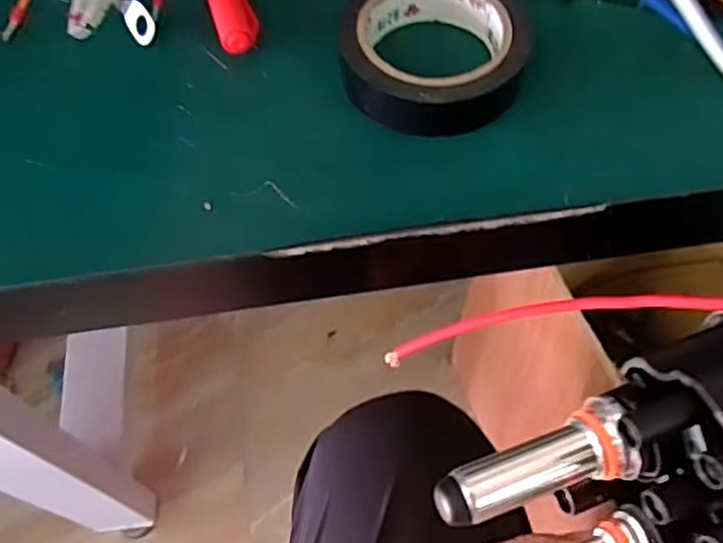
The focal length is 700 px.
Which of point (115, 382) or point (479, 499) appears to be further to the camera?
point (115, 382)

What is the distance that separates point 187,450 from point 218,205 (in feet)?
2.874

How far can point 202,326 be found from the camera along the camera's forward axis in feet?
3.613

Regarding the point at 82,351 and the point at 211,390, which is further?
the point at 211,390

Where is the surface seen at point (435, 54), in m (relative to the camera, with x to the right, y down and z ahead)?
(0.027, -0.080, 0.257)

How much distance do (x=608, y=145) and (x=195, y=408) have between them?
925 millimetres

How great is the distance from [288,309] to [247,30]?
87.9 centimetres

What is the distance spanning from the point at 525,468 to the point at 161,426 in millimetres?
962

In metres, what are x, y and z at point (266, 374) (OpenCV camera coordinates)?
(-0.147, 0.157, 1.084)

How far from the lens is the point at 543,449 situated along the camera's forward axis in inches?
6.32

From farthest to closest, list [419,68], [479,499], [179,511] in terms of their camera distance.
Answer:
[179,511]
[419,68]
[479,499]

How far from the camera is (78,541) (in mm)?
968

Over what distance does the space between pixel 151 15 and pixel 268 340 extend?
2.856ft

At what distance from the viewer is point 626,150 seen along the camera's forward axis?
0.753 ft

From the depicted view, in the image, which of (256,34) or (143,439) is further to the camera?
(143,439)

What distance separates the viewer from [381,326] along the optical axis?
1.101 meters

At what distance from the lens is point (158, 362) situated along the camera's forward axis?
106.7 cm

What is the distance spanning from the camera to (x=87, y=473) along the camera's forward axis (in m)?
0.775

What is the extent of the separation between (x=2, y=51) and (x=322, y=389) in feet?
2.818

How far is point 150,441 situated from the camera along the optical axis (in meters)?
1.027

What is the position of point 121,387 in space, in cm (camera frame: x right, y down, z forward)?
(-29.9, 14.3, 87.0)

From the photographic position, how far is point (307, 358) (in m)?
1.089

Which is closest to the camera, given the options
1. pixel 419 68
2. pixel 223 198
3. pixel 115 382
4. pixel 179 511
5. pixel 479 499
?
pixel 479 499
